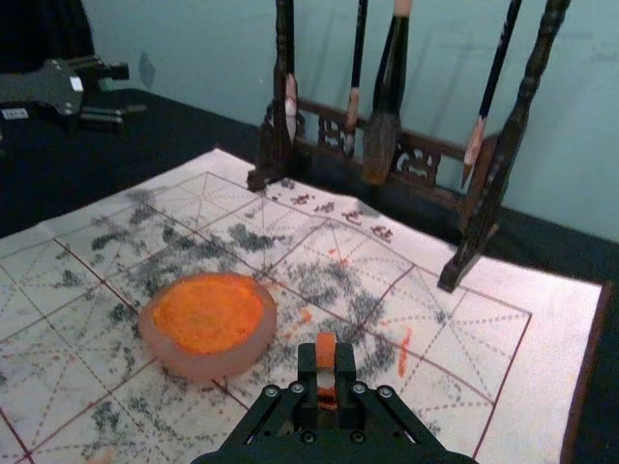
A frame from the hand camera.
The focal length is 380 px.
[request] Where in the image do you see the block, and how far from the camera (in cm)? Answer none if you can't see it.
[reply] (x=325, y=349), 15.4 cm
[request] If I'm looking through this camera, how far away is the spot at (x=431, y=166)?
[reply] 34.2 cm
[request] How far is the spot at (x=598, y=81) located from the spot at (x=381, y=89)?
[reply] 20.4 cm
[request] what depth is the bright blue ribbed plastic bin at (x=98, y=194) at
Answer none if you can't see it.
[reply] none
